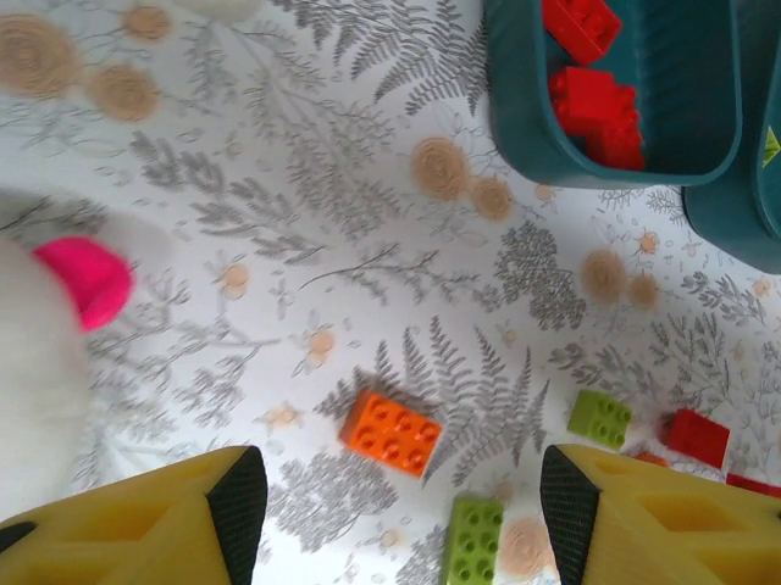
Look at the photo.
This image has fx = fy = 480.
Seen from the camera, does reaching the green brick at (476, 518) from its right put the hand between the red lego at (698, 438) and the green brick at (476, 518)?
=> Yes.
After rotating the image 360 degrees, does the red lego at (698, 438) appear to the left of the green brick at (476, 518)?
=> No.
